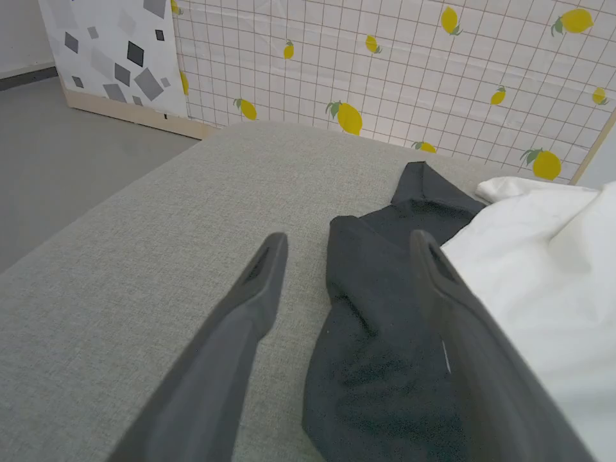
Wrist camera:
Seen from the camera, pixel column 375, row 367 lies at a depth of 163 millimeters.
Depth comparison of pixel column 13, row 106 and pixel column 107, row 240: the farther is pixel column 13, row 106.
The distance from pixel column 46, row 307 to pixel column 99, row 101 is 1284 millimeters.
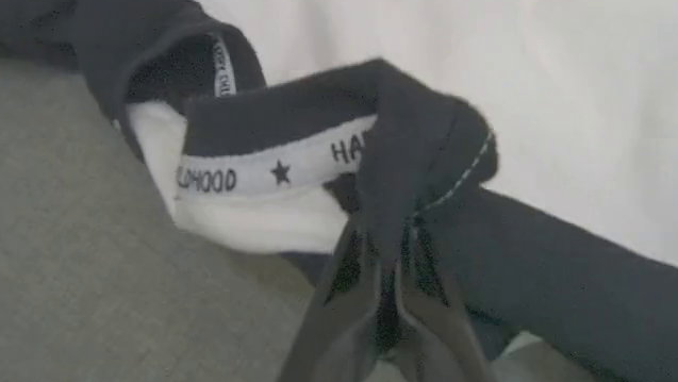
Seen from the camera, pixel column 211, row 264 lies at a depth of 187 millimeters.
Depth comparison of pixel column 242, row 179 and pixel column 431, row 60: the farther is pixel column 431, row 60.
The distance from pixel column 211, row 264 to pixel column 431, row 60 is 106 millimeters.
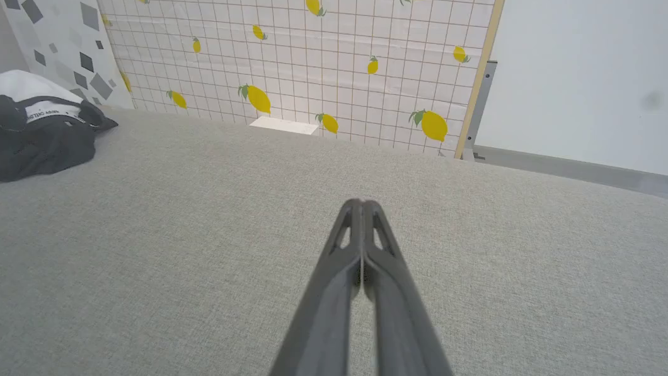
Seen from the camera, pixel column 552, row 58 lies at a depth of 855 millimeters.
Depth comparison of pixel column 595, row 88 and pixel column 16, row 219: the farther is pixel column 595, row 88.
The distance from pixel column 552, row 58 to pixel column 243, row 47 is 930 millimeters.
